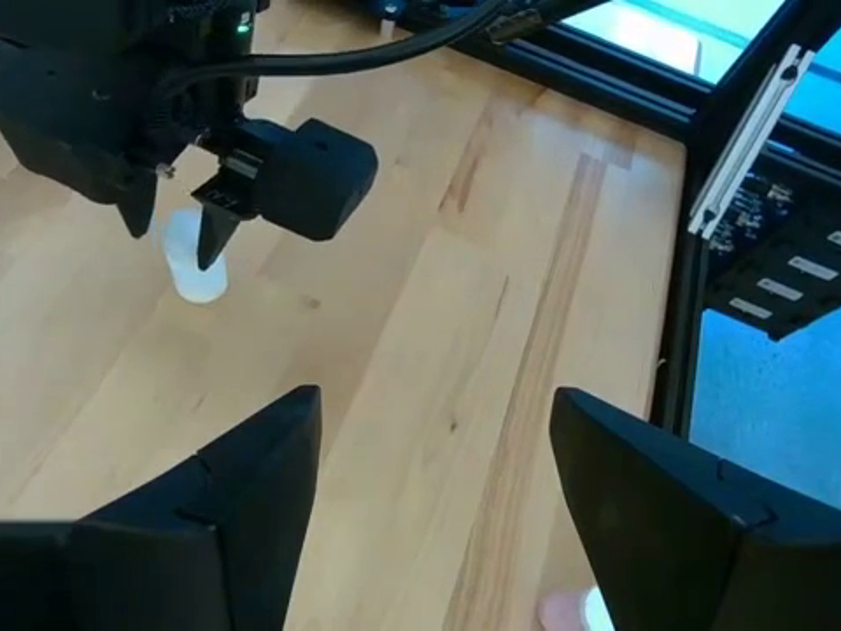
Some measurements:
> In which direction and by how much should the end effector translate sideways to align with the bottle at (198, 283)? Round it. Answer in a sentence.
Lining my fingers up with the bottle at (198, 283) takes a sideways move of 13 cm left.
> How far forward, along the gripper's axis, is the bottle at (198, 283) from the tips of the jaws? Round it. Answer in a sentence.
The along-axis distance from the fingertips to the bottle at (198, 283) works out to 24 cm.
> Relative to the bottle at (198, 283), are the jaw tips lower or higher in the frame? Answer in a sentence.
The jaw tips are lower in the frame.
